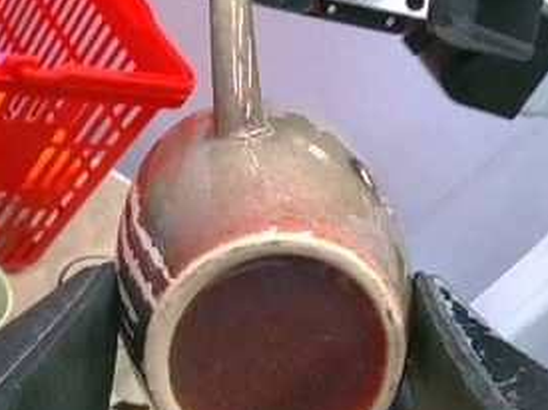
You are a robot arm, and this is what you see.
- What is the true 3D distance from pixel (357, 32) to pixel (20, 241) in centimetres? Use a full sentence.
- The estimated distance from pixel (20, 241) to pixel (357, 32) is 39 cm.
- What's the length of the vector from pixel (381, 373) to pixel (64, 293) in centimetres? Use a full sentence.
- The actual distance between pixel (381, 373) and pixel (64, 293) is close to 5 cm.
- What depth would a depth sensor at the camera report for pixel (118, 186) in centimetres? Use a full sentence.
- Judging by eye, pixel (118, 186) is 86 cm from the camera.
